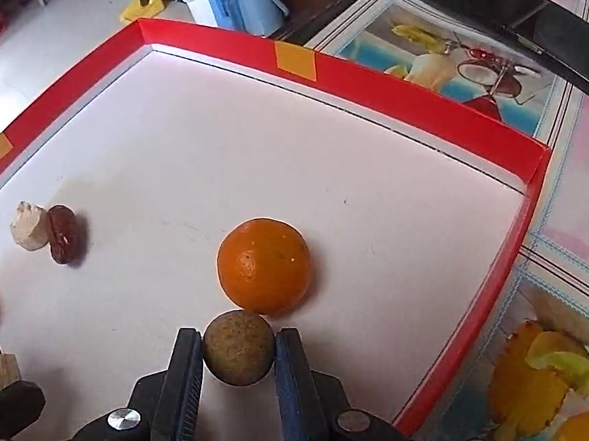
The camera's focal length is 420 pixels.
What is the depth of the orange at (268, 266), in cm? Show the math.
Actual span ≈ 3.0 cm
Endpoints: (217, 266), (311, 266)
Span in the image = 311 − 217 = 94 px
Distance = focal length × actual span / span in the image = 420 × 3.0 / 94 = 13.4 cm
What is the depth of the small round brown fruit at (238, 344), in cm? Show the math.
Actual span ≈ 2.2 cm
Endpoints: (238, 309), (238, 385)
Span in the image = 385 − 309 = 76 px
Distance = focal length × actual span / span in the image = 420 × 2.2 / 76 = 12.2 cm
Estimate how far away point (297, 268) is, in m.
0.13
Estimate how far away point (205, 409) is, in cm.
13.3
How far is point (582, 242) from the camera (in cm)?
13.4
